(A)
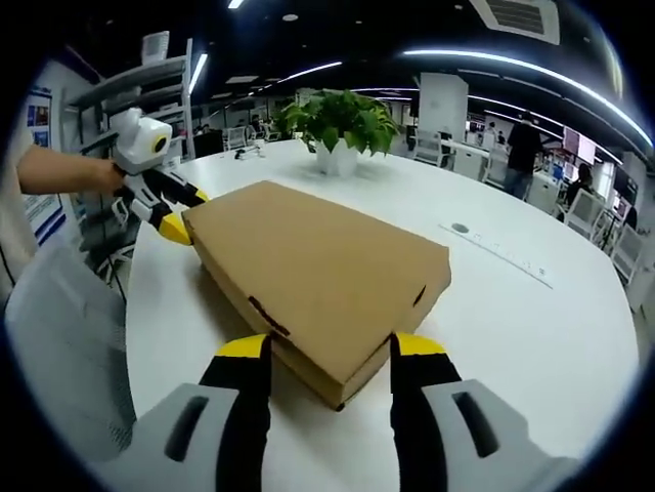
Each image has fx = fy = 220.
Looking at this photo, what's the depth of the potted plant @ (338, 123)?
56.5 cm.

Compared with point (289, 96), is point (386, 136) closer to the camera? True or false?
True.

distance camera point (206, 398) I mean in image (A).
5.1 cm.

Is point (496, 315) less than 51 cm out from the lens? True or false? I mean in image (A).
True.

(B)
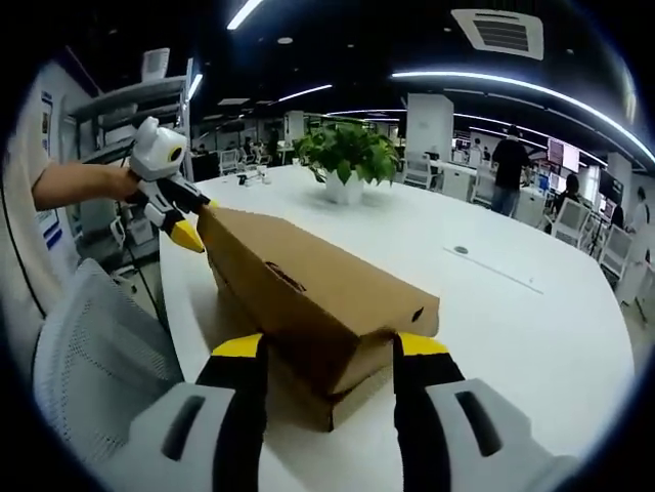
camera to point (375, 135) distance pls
66.7 cm.

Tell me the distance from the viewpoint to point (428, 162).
297.3 cm.

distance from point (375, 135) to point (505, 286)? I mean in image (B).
60.5 cm.

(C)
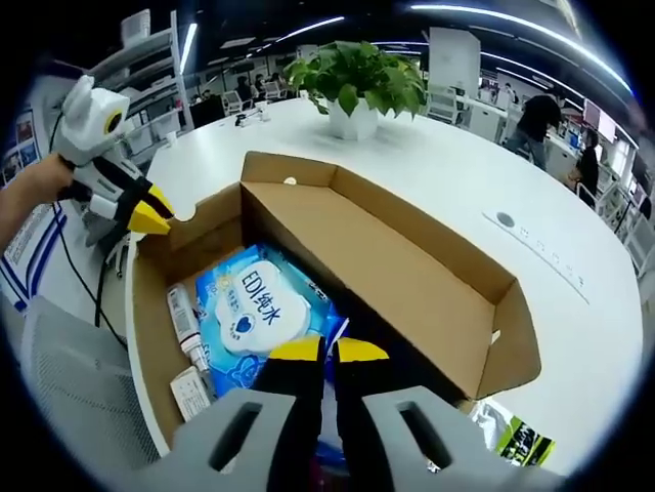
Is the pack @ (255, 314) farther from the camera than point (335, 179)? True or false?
False.

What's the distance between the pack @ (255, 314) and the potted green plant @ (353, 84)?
51.1 cm.

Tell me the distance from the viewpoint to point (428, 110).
252.2 cm.

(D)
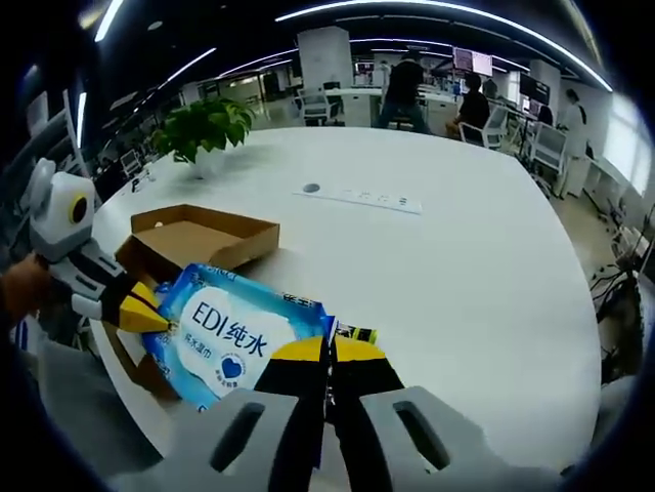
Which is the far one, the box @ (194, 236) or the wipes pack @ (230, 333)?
The box.

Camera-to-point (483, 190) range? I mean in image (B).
245.6 cm.

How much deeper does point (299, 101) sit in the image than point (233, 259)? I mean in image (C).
106.8 cm.

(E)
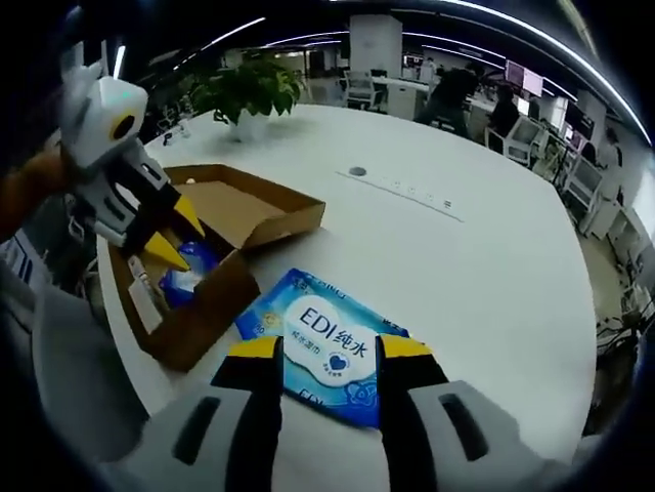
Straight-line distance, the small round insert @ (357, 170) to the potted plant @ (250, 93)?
42.5 cm.

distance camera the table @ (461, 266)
28.6 cm.

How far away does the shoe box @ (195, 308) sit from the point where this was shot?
18.1 cm.

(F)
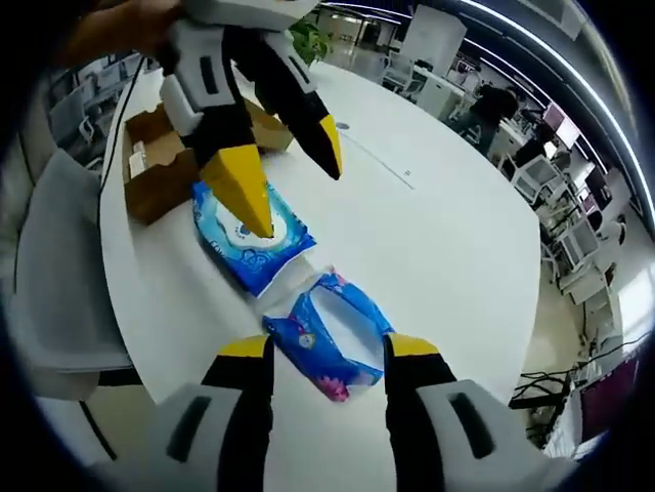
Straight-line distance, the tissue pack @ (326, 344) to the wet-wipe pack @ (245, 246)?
14.2 cm.

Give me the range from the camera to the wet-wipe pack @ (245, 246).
24.2 cm.

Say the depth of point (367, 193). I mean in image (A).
55.8 cm.

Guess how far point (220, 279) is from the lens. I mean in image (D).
16.2 cm.

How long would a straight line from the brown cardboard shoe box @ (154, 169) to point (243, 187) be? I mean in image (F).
24.5 cm.

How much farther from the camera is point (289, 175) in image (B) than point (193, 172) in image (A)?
51.9 cm.

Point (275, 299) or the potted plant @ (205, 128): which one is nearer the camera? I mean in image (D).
Point (275, 299).

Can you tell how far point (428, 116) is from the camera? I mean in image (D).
221.0 cm.

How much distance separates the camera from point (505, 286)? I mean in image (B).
33.3 cm.

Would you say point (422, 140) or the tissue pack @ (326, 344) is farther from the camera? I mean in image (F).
Point (422, 140).

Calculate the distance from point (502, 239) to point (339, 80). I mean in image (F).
90.7 cm.

